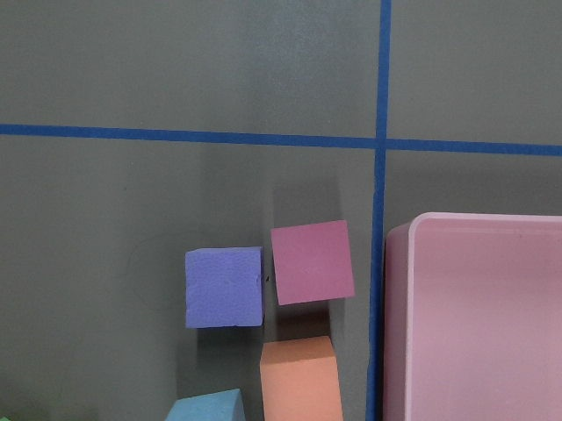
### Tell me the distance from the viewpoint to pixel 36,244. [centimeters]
37.7 cm

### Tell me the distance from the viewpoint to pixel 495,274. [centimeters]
36.8 cm

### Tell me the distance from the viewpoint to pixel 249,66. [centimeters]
38.3 cm

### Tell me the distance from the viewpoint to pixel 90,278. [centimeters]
37.5 cm

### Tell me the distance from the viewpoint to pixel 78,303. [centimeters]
37.4 cm

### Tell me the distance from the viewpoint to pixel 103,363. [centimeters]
37.1 cm

